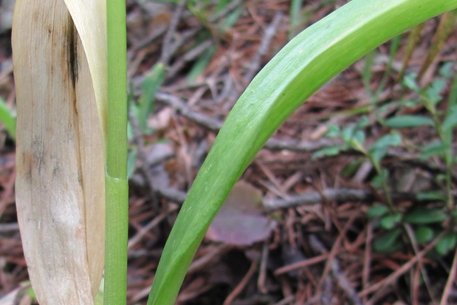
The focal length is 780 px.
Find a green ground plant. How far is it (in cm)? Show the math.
Pixel: (428, 170)
Opposite edges: (403, 73), (438, 255)
Span in the image = sqrt((438 - 403)^2 + (255 - 73)^2) = 185 px
Physical span: about 7.4 cm
Depth = focal length * physical span / span in the image = 780 * 7.4 / 185 = 31.2 cm
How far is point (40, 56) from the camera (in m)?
0.202
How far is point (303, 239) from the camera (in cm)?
32.8
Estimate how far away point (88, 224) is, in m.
0.206
